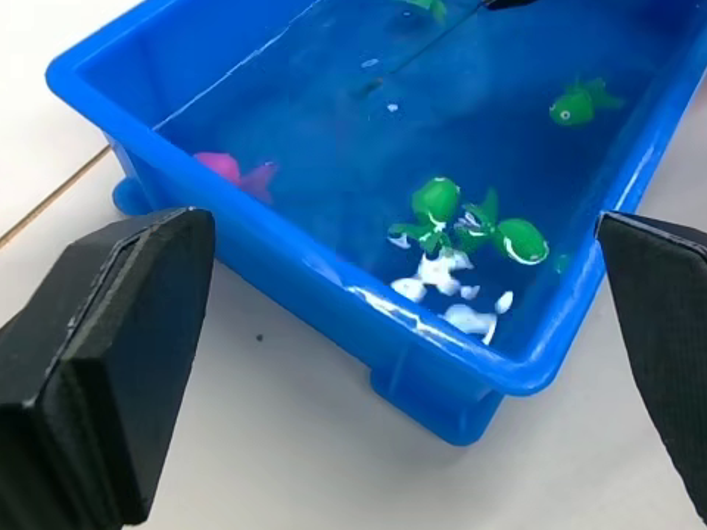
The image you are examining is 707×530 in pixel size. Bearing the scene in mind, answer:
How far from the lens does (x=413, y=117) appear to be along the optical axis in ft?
0.889

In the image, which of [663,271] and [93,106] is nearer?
[663,271]

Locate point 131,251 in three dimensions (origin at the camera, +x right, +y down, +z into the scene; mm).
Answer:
(-28, -2, 73)

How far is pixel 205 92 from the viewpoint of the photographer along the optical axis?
27.0cm

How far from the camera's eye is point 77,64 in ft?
0.679

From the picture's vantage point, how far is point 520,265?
9.07 inches

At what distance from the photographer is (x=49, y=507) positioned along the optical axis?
6.3cm

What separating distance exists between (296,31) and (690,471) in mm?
275

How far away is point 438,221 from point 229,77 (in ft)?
0.409

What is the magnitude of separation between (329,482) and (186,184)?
0.112 metres

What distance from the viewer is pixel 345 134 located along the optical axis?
0.265 metres

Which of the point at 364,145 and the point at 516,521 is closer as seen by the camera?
the point at 516,521

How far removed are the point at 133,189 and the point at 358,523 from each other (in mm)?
157

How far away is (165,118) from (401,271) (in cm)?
12.7

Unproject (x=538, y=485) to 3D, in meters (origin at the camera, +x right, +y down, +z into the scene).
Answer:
(0.065, 0.078, 0.204)

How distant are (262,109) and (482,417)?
166mm

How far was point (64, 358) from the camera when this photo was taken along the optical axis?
0.195 feet

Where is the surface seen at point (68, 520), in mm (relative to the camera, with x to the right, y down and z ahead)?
(-31, 28, 66)

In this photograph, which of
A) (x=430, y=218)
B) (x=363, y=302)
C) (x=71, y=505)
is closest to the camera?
(x=71, y=505)

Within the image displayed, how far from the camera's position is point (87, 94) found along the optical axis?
0.201 m

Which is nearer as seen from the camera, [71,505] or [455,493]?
[71,505]

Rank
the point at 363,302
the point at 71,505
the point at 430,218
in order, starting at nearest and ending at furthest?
the point at 71,505, the point at 363,302, the point at 430,218

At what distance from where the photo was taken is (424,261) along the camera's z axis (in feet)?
0.762
